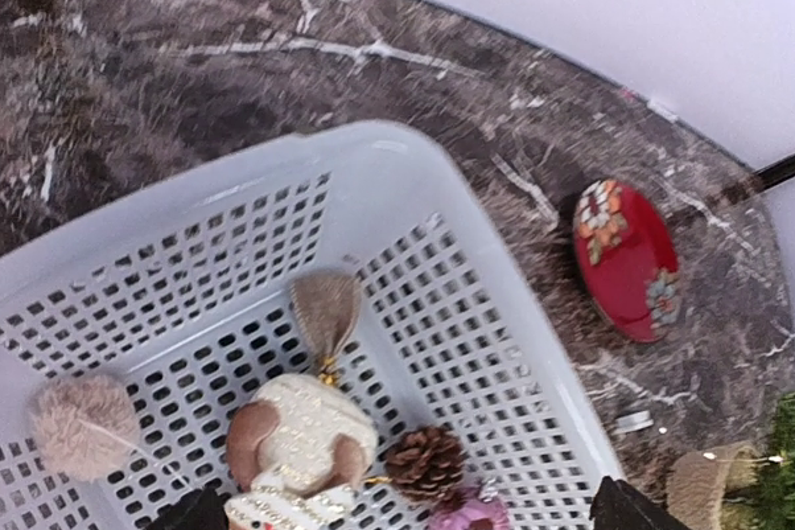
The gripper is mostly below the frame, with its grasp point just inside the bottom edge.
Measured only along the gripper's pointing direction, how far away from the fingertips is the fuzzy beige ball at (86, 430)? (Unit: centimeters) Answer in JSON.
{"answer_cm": 5.6}
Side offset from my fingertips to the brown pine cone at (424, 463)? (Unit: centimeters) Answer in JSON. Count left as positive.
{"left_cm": -1.0}
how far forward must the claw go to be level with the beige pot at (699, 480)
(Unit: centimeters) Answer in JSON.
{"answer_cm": 15.1}
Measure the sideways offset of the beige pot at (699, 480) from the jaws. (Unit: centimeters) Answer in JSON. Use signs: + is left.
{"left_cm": -26.0}
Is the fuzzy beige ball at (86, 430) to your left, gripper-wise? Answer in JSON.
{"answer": true}
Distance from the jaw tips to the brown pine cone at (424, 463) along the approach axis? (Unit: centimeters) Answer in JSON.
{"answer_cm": 10.6}
